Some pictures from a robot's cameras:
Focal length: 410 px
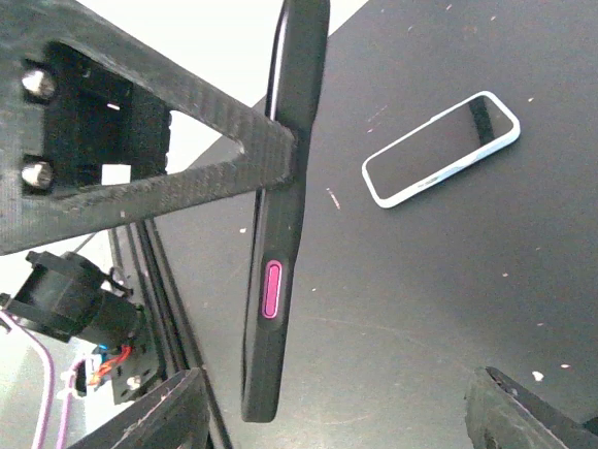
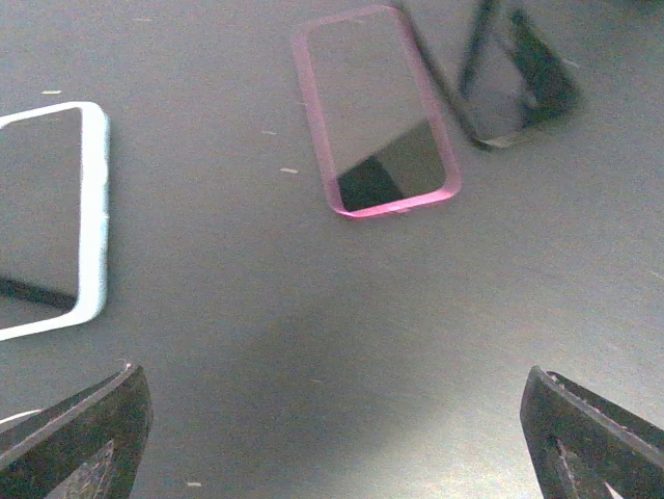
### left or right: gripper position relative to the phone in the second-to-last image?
Left

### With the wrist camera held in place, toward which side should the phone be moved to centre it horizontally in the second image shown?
Right

